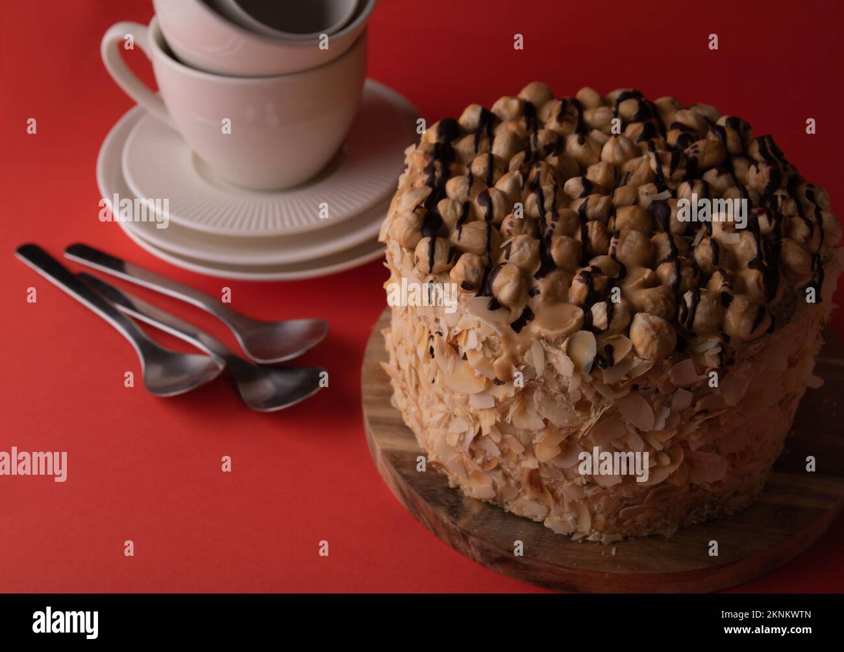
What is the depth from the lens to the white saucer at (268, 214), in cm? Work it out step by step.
Edges: (123, 175), (416, 139)
Real span across the view ≈ 13.6 cm
Apparent span = √((416 - 123)² + (175 - 139)²) = 295 px
Focal length ≈ 1400 px
Depth = focal length × real span / apparent span = 1400 × 13.6 / 295 = 64.5 cm
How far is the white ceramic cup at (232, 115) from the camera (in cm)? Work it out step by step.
Edges: (103, 65), (364, 87)
Real span across the view ≈ 11.6 cm
Apparent span = √((364 - 103)² + (87 - 65)²) = 262 px
Depth = focal length × real span / apparent span = 1400 × 11.6 / 262 = 62.0 cm
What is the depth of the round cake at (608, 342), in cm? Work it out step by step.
Edges: (385, 290), (835, 290)
Real span across the view ≈ 15.8 cm
Apparent span = 835 - 385 = 450 px
Depth = focal length × real span / apparent span = 1400 × 15.8 / 450 = 49.2 cm
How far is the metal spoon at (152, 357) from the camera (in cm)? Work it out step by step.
Edges: (15, 253), (214, 379)
Real span across the view ≈ 9.9 cm
Apparent span = √((214 - 15)² + (379 - 253)²) = 236 px
Depth = focal length × real span / apparent span = 1400 × 9.9 / 236 = 58.7 cm
